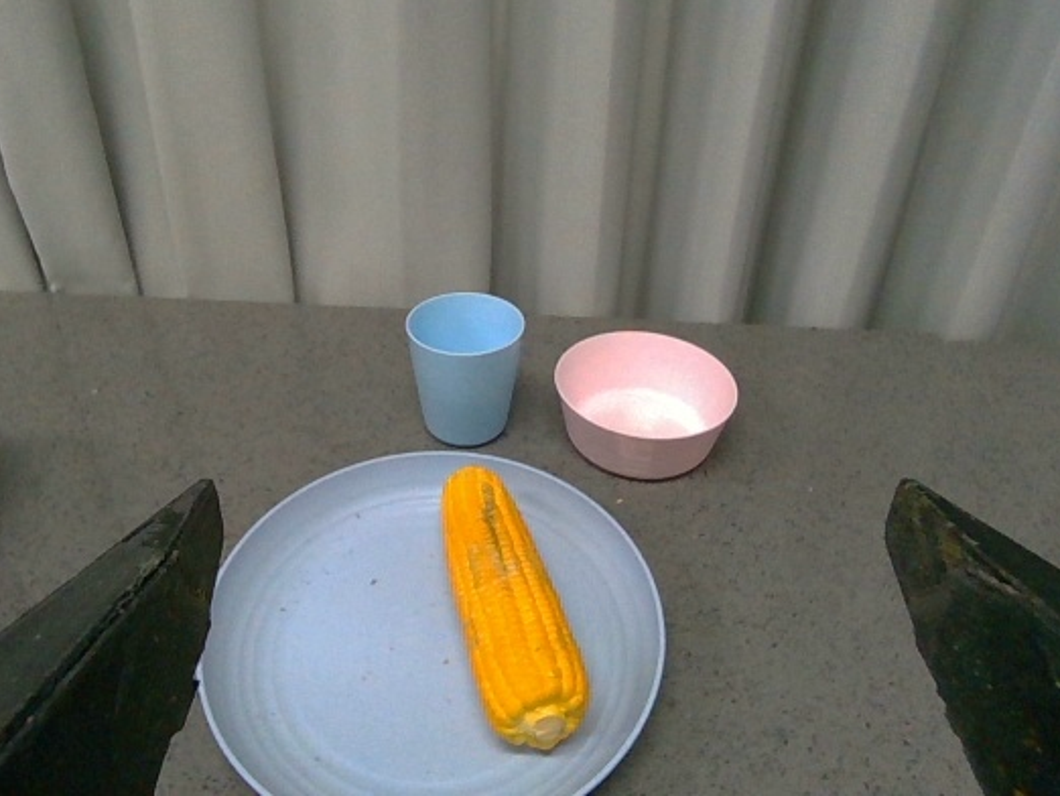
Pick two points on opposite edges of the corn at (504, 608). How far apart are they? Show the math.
Physical size ≈ 4.6 cm
Endpoints: (464, 621), (557, 593)
Apparent size = sqrt((557 - 464)^2 + (621 - 593)^2) = 97 px
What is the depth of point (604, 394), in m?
0.590
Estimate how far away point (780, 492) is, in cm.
51.6
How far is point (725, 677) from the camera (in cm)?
39.9
